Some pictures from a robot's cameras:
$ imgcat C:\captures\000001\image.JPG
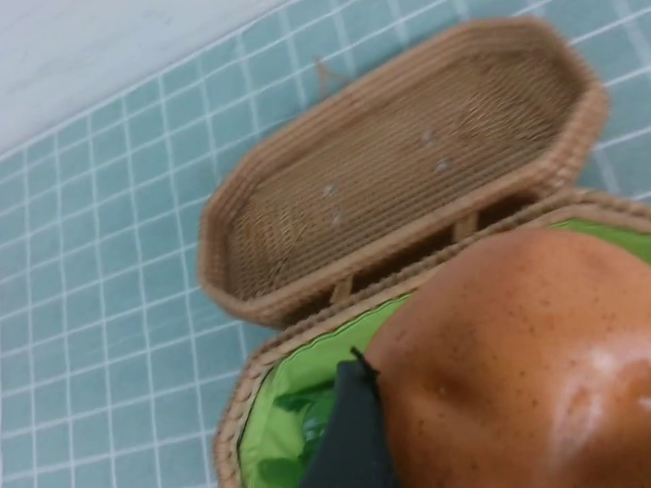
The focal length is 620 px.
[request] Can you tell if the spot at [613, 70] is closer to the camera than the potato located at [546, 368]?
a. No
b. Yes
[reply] a
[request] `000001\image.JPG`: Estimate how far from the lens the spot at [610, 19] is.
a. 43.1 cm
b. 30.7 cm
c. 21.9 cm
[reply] a
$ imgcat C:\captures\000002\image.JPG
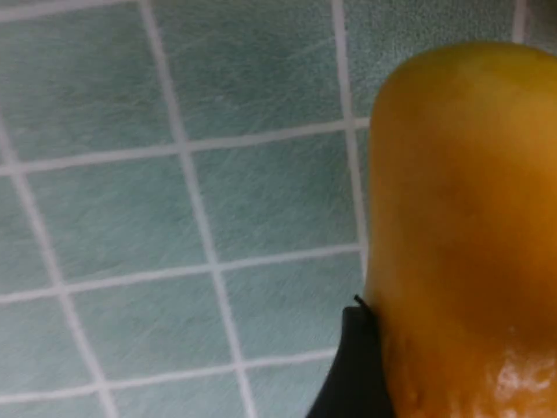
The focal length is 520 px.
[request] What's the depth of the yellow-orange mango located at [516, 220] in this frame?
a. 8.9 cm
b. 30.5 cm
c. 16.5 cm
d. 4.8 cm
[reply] a
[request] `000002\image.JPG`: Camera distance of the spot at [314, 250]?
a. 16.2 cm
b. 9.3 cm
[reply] a
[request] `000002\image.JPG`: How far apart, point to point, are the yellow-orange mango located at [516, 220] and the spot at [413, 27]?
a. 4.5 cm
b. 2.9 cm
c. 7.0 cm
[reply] c
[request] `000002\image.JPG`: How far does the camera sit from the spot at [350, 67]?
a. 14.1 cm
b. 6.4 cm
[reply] a
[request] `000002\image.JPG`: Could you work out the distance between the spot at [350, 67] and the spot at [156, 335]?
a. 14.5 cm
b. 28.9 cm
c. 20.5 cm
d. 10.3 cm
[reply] d
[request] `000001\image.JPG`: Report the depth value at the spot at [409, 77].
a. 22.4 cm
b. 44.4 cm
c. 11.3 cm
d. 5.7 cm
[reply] b
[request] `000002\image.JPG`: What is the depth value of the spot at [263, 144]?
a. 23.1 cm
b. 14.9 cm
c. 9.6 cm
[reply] b
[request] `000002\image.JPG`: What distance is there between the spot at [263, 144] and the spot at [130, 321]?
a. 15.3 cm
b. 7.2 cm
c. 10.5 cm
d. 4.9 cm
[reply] b
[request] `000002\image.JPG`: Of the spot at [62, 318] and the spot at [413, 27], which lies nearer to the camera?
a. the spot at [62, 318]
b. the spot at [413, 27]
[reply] b
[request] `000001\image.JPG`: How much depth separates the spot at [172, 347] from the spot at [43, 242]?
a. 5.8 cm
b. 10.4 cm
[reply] b
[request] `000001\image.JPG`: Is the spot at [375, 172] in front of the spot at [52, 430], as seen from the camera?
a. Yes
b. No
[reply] a
